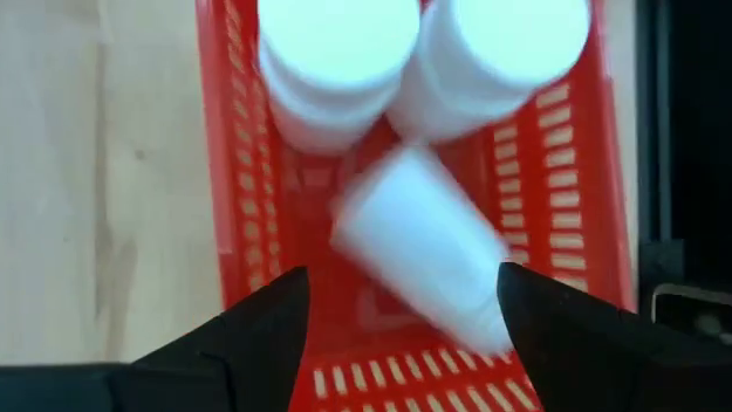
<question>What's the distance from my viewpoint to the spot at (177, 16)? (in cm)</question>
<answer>It's roughly 14.0 centimetres from the lens.</answer>
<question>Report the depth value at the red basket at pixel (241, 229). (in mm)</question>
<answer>That's 99 millimetres.</answer>
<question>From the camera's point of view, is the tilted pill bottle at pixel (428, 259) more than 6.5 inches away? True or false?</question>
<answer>False</answer>
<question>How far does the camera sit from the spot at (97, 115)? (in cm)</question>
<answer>Around 13.5 centimetres.</answer>
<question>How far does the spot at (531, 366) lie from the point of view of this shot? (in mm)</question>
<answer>Around 88 millimetres.</answer>
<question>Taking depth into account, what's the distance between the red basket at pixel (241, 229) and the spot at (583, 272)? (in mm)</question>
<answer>110 millimetres or so.</answer>
